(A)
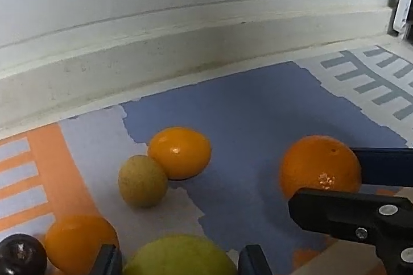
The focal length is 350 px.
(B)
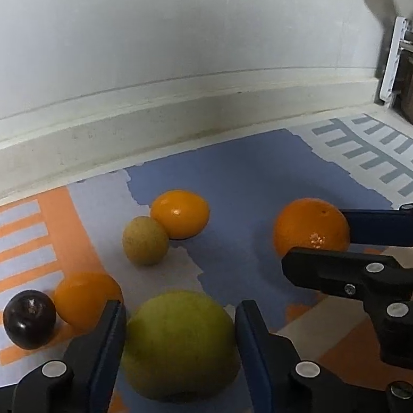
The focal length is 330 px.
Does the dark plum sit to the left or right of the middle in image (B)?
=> Left.
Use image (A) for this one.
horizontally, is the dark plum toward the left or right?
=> Left.
